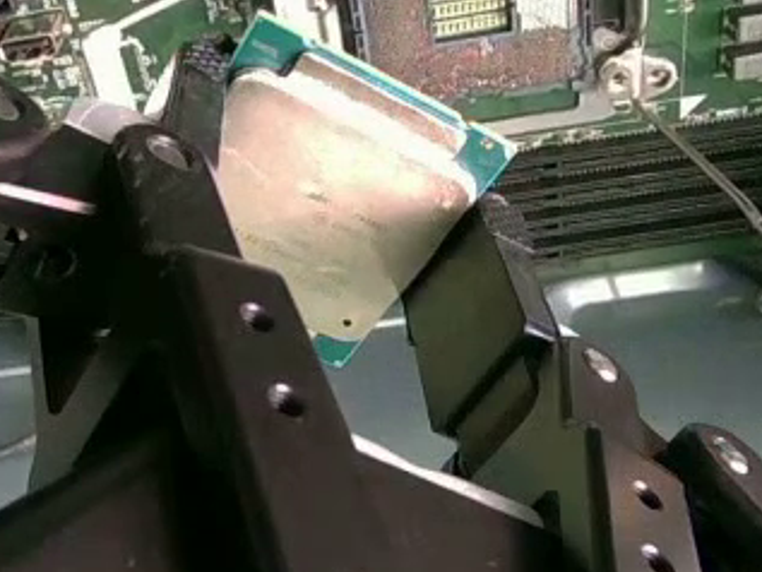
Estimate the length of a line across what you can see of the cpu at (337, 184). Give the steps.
Actual size ≈ 4.1 cm
Opposite edges: (227, 94), (428, 259)
Size in the image = √((428 - 227)² + (259 - 94)²) = 260 px
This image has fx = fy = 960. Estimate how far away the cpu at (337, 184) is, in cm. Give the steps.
Depth = focal length × actual size / size in the image = 960 × 4.1 / 260 = 15.1 cm
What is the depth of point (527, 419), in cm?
11.7
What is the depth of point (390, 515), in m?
0.08
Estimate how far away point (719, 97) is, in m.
0.25
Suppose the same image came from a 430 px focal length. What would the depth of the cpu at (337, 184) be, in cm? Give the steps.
Depth = focal length × actual size / size in the image = 430 × 4.1 / 260 = 6.8 cm
